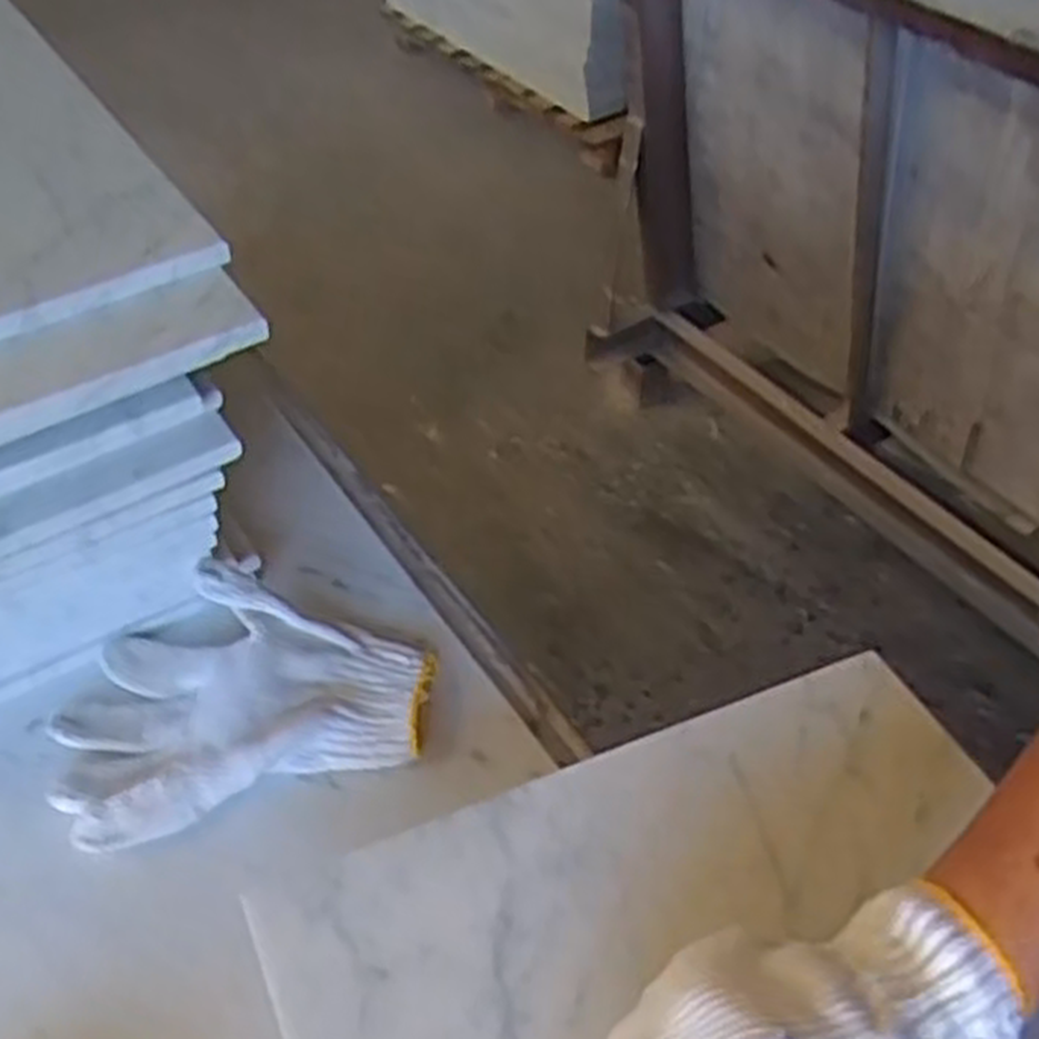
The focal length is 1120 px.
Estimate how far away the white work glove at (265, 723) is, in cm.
57.5
